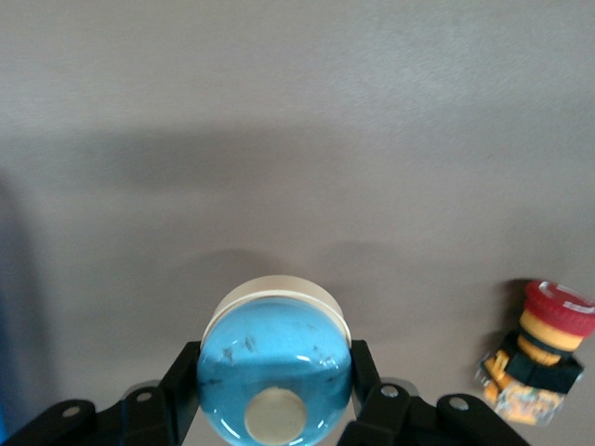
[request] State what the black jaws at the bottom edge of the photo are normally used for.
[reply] Gripping and holding objects
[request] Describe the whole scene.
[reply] A plain grey surface with soft shadows fills most of the view. At the bottom, black gripper jaws sit on either side of a rounded, shiny blue object with a cream rim and a cream round spot. To the right is a small object with a red top and a yellow and black body, and a blurry dark blue shape shows at the left edge.
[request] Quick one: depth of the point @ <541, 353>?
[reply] Approx. 7.6 inches.
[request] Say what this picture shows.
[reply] A black gripper is around a rounded translucent blue object with a cream rim, with a small red, yellow and black object off to the right on a plain grey surface.
